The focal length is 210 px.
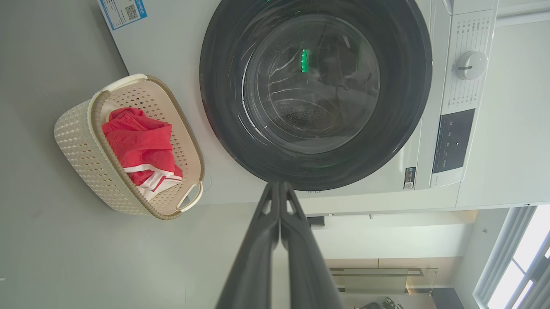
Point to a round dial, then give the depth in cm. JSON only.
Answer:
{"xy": [471, 65], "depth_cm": 41.3}

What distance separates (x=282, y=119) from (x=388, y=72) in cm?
25.6

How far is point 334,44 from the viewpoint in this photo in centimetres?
45.3

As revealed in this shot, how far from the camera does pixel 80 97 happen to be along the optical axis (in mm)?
408

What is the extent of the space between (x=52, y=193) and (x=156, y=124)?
0.223m

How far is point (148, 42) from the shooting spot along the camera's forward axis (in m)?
0.469

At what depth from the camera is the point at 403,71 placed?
1.332 ft

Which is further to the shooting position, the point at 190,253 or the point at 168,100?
the point at 190,253

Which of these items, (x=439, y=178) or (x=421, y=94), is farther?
(x=439, y=178)

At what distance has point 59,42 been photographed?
0.368 m

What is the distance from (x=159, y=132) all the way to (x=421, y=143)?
0.594 m

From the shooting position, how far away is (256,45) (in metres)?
0.447

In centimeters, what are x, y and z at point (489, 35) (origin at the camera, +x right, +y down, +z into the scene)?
(42.6, -26.3, 39.5)

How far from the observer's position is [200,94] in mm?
509

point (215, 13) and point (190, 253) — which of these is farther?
point (190, 253)

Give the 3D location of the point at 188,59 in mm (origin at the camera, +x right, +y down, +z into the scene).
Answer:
(-201, -245, 475)

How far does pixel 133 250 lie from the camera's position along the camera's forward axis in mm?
546

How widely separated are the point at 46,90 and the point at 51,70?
3.9 centimetres
